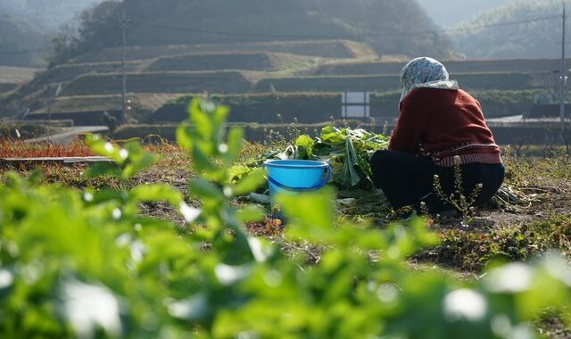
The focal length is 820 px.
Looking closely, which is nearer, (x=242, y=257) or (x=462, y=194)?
(x=242, y=257)

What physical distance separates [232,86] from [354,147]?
5656cm

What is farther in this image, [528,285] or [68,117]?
[68,117]

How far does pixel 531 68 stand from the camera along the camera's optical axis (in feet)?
212

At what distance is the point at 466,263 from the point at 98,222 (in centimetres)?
293

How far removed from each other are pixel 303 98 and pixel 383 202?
158 ft

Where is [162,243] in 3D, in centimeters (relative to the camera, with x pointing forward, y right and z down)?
(98, -15, 9)

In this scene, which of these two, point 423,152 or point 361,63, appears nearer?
point 423,152

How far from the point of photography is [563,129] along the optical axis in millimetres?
20641

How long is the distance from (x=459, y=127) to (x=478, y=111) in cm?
26

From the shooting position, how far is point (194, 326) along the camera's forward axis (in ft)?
6.97

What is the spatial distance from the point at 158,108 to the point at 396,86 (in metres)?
17.2

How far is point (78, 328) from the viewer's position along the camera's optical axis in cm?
67

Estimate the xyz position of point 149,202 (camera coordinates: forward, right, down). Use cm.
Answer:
(525, -87, 21)

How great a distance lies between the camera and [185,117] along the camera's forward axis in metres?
54.6

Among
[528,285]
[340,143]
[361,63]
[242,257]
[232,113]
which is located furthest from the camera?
[361,63]

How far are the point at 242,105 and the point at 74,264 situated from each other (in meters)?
53.9

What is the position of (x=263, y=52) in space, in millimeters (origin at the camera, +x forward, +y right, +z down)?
(76500, -2033, -10911)

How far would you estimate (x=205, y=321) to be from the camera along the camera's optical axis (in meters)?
0.92

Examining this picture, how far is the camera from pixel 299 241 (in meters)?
3.67

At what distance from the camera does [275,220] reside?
4242 millimetres

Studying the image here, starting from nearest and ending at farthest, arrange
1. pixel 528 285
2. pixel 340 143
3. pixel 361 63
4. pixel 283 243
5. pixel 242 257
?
pixel 528 285
pixel 242 257
pixel 283 243
pixel 340 143
pixel 361 63

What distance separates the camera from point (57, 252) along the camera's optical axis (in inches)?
30.7
